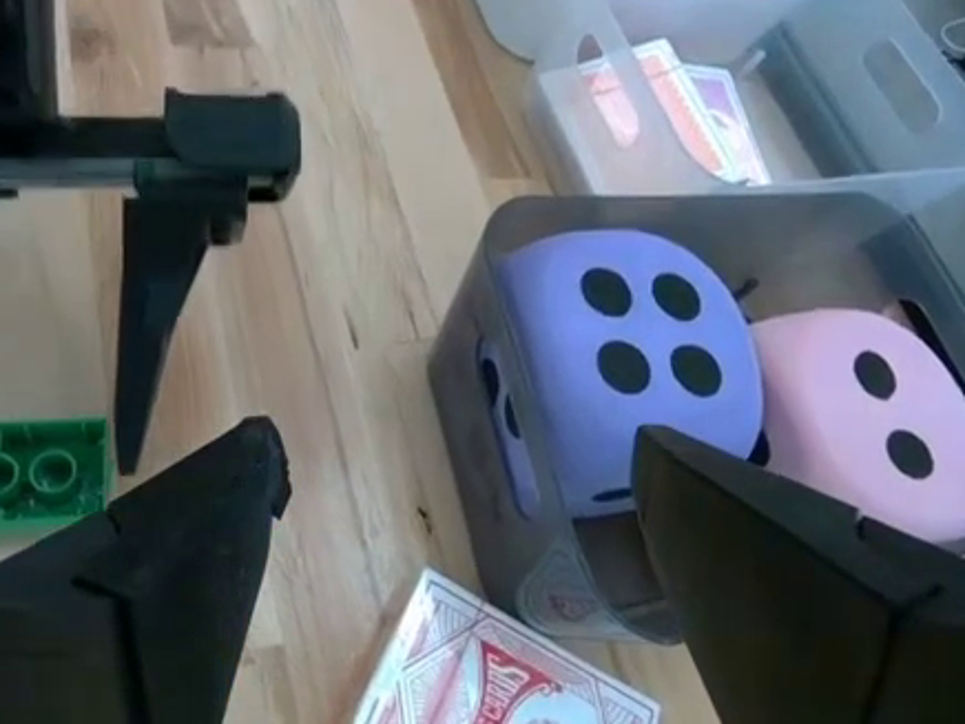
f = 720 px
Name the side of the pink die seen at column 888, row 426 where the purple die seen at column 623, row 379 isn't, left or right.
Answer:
Right.
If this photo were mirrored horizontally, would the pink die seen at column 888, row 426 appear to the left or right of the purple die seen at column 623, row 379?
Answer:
Left.
